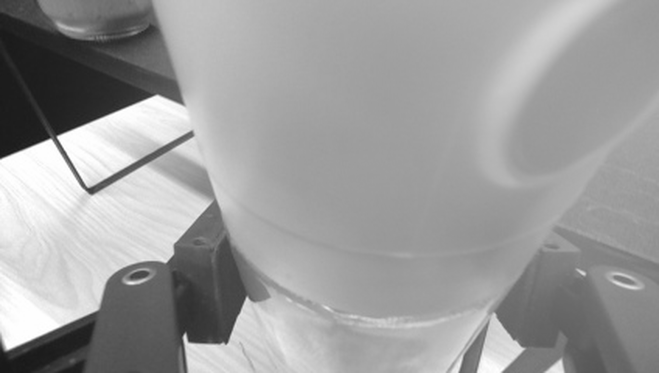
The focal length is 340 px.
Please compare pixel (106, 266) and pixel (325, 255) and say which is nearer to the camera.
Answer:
pixel (325, 255)
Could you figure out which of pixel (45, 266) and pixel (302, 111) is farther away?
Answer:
pixel (45, 266)
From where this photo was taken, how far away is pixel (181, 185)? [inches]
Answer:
approx. 17.2 inches
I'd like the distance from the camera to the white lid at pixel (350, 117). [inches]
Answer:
approx. 1.5 inches
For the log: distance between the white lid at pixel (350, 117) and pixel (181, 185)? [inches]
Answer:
approx. 17.5 inches
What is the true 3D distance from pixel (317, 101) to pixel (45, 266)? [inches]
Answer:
approx. 16.7 inches
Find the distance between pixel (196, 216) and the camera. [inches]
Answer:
approx. 15.8 inches
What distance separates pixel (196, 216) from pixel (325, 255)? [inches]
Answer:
approx. 14.9 inches
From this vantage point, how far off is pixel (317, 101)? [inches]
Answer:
approx. 1.5 inches
